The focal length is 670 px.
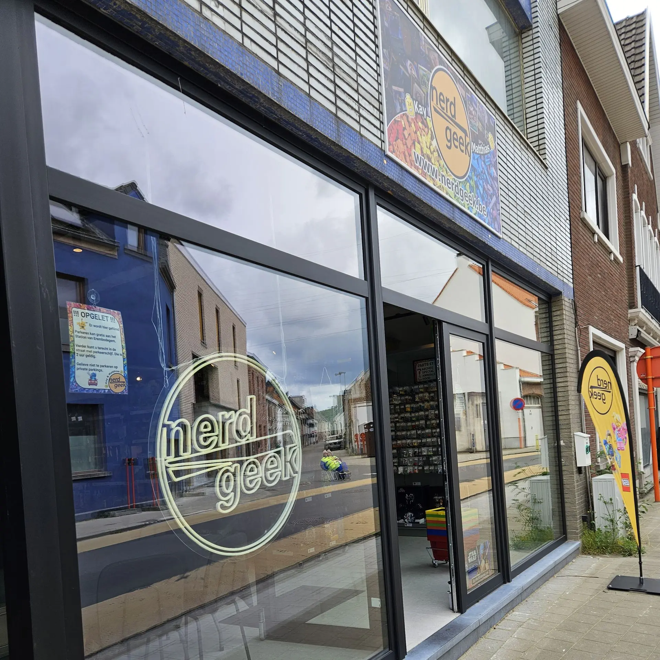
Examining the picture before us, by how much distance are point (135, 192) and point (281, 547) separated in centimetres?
186

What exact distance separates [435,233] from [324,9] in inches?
86.2

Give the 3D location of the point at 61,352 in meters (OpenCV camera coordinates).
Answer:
(-0.93, 0.08, 2.30)

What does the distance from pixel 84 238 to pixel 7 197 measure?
1.19ft

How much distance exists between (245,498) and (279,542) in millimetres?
386

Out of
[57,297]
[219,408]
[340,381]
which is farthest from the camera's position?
[340,381]

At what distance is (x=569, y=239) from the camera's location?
29.3 feet

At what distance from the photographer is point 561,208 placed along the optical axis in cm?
873

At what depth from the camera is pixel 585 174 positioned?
10859 millimetres

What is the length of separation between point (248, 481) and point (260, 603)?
23.6 inches

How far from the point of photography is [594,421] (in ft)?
22.7

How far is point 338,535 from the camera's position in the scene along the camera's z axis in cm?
389

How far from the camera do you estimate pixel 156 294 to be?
2764 mm

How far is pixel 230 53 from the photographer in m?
3.11

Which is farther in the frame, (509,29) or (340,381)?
(509,29)

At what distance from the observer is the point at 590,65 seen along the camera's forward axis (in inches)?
417

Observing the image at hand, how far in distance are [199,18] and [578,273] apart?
749 cm

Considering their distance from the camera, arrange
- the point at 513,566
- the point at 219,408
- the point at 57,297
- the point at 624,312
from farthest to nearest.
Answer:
1. the point at 624,312
2. the point at 513,566
3. the point at 219,408
4. the point at 57,297

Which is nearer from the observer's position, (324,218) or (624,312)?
(324,218)

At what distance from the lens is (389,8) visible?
4754 millimetres

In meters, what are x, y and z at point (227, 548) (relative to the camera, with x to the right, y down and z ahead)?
(-0.46, 0.98, 2.99)

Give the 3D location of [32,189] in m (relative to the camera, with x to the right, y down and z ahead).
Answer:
(-1.01, -0.48, 2.26)

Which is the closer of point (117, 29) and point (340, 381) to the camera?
point (117, 29)
